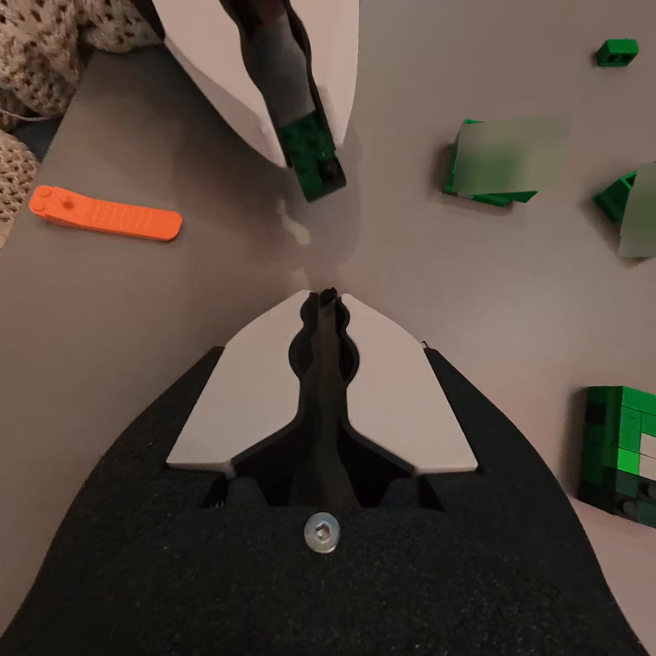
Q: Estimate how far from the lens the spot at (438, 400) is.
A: 7.8 centimeters
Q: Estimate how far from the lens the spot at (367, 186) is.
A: 16.2 centimeters
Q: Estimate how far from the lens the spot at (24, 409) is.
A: 13.9 centimeters
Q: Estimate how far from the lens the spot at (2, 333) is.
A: 14.6 centimeters
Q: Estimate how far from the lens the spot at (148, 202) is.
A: 16.0 centimeters
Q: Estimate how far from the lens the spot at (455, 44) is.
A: 18.0 centimeters
